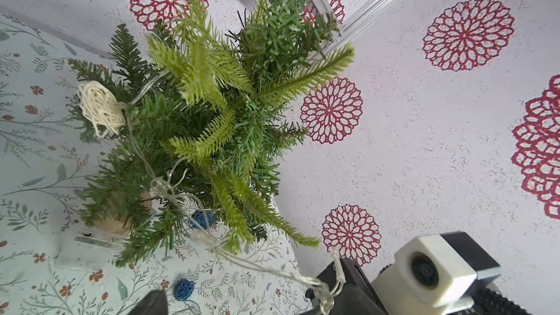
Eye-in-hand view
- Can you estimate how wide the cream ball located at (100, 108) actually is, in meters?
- 0.026 meters.
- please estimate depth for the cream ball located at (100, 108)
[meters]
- 0.183 meters.
